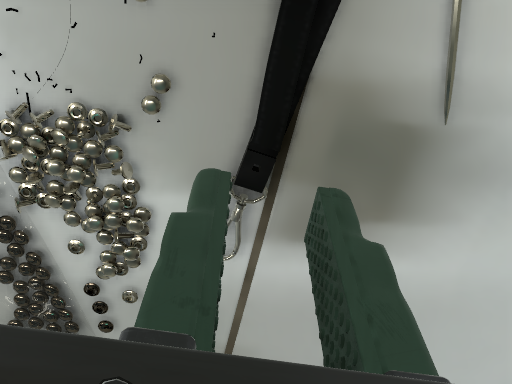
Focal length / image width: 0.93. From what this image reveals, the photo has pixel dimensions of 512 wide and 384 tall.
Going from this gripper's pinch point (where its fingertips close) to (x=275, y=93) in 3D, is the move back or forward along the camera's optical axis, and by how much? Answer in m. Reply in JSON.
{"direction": "forward", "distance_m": 0.045}

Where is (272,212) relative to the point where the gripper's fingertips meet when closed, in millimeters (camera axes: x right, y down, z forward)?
(4, 5, 76)

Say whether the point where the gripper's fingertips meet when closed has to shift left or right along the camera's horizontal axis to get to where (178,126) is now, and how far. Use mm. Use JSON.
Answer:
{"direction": "left", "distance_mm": 38}

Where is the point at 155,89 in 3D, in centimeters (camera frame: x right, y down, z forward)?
(-4.2, -4.2, 19.8)

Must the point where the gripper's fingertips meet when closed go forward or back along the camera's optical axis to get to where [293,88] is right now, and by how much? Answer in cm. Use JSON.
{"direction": "forward", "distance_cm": 4.4}

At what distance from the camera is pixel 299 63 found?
0.192m

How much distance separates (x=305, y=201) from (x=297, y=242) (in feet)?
0.077

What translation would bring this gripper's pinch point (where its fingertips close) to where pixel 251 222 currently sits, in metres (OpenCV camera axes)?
(-0.006, 0.010, 0.079)

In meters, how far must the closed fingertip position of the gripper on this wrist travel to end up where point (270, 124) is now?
0.060

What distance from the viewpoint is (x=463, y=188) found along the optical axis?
0.222m

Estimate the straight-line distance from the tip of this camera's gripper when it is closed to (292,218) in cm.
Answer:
7.9

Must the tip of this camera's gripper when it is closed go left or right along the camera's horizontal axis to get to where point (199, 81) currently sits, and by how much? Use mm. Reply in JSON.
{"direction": "left", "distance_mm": 28}

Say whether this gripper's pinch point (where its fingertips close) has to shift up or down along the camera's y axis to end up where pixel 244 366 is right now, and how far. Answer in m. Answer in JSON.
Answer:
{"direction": "down", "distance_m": 0.019}

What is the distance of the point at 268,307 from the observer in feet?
0.840

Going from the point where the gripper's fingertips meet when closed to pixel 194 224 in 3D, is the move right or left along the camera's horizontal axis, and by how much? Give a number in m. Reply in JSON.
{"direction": "left", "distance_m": 0.019}

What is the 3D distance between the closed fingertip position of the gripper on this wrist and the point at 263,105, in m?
0.062

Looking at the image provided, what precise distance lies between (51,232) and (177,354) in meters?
0.193

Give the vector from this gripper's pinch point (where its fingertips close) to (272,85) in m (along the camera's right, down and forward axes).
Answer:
(0.003, -0.048, 0.043)

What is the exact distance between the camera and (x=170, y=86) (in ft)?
0.649

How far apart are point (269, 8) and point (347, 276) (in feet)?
0.394
